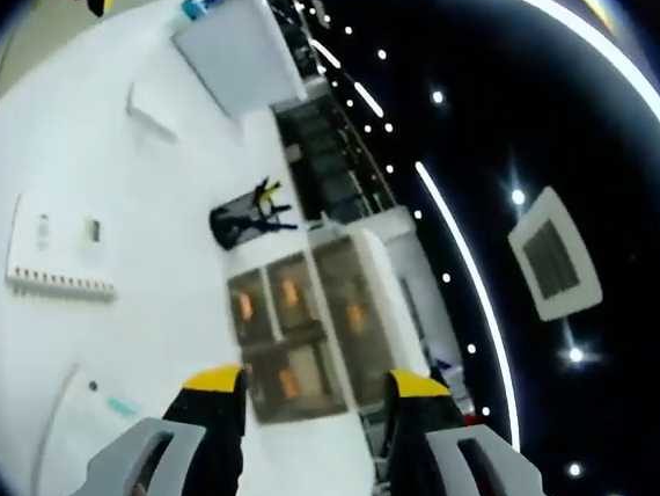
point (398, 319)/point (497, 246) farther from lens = point (497, 246)
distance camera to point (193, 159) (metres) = 0.370
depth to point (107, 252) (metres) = 0.154
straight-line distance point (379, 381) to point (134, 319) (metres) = 0.269
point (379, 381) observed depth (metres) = 0.254
